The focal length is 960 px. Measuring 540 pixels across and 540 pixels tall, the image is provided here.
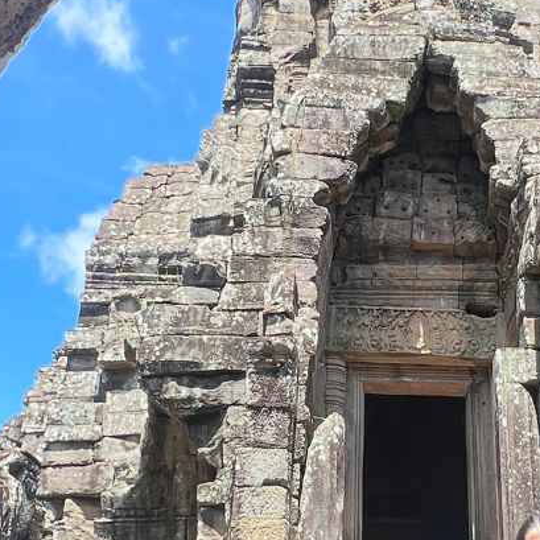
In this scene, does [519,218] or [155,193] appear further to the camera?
[155,193]

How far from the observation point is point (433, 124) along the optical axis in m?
10.7

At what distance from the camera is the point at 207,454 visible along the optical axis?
828cm

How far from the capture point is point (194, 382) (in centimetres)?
843

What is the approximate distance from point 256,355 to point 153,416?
3.32 m

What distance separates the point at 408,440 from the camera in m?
17.0

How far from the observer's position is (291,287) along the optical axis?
28.1 feet

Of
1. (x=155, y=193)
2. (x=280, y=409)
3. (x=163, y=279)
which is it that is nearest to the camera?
(x=280, y=409)

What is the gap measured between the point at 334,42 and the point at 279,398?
4.10 meters

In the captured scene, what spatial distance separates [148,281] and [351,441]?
5977mm

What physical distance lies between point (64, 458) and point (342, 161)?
6.09 m

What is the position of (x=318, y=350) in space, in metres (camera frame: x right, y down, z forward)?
(0.49, 0.79, 9.37)

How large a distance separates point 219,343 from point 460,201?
361cm

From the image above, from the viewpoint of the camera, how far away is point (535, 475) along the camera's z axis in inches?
340

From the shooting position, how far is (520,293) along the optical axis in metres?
9.28

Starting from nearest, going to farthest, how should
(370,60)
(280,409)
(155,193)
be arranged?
1. (280,409)
2. (370,60)
3. (155,193)

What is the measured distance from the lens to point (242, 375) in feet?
27.4

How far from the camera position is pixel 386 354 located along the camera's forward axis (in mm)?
10118

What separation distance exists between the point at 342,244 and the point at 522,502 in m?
3.40

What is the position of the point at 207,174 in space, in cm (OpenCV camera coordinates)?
(-103, -162, 1667)

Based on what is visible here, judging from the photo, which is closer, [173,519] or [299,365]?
[299,365]

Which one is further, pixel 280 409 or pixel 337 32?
pixel 337 32

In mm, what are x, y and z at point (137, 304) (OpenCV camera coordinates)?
(-1885, 508, 14187)
